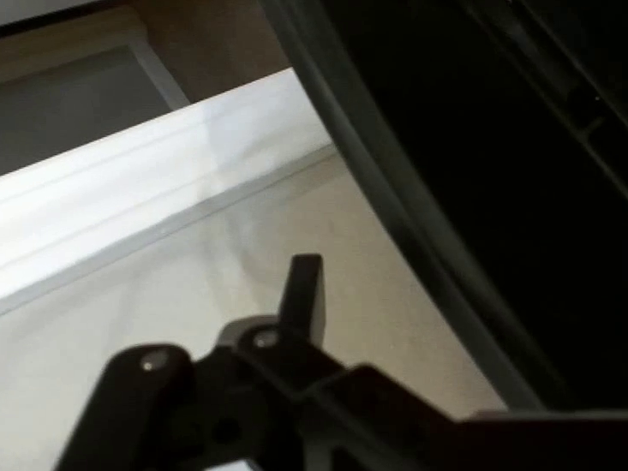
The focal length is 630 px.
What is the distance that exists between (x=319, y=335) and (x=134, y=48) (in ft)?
8.991

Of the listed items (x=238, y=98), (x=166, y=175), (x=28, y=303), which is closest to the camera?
(x=28, y=303)

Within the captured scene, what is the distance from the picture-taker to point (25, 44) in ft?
8.071

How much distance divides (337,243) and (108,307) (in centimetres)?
11.2

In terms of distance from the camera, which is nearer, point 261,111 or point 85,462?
point 85,462

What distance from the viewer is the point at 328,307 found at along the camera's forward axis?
30.8cm

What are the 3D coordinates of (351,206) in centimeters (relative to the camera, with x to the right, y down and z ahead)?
(2.1, -1.5, 33.7)

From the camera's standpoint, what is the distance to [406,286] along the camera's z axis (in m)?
0.321

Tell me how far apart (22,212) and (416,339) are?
0.189m

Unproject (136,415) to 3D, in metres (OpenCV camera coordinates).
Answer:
(-0.026, 0.027, 0.097)

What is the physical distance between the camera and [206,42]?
2.201 metres

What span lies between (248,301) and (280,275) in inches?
0.80

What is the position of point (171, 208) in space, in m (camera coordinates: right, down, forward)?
(-0.066, -0.013, 0.306)

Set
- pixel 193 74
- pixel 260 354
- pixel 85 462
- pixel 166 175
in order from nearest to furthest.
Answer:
pixel 85 462
pixel 260 354
pixel 166 175
pixel 193 74

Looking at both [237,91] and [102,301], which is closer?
[102,301]

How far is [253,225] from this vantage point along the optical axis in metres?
0.320

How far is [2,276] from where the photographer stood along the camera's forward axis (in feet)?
0.905

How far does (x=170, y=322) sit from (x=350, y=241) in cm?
9.7

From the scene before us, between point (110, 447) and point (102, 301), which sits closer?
point (110, 447)

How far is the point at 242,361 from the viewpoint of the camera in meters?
0.113

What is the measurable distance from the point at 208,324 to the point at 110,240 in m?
0.057

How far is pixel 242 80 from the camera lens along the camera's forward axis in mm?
2110

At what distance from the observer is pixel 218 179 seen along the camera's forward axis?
1.043 feet
